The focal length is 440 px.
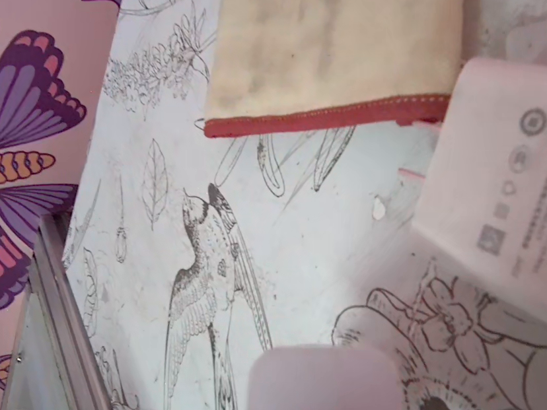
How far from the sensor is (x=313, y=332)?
164 millimetres

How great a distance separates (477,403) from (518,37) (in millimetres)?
91

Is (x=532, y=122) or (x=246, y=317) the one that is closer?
(x=532, y=122)

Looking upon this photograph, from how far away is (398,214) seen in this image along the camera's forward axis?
0.137 meters

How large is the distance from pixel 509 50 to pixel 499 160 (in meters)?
0.042

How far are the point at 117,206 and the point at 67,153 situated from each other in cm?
16.5

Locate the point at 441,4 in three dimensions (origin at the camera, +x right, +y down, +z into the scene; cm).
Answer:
(4.5, -4.9, 11.5)

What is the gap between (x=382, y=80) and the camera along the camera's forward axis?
0.124m

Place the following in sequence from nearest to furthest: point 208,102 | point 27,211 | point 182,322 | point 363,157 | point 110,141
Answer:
point 363,157
point 208,102
point 182,322
point 110,141
point 27,211

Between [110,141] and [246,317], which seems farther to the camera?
[110,141]

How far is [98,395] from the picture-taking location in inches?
12.83

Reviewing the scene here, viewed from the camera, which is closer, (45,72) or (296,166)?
(296,166)

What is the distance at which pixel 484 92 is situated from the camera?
0.091m

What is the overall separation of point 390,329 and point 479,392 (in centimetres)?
3.2

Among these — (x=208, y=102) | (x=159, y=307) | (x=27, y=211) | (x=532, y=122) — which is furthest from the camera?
(x=27, y=211)

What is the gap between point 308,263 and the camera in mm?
169

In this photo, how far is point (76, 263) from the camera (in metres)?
0.382

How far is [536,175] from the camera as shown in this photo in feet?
0.267

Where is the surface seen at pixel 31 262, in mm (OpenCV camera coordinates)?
(-248, 57, 491)

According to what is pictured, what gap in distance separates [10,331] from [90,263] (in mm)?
237

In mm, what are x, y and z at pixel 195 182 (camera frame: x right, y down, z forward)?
(-39, -11, 239)

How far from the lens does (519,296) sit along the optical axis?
0.083 m

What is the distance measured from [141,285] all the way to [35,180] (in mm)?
229
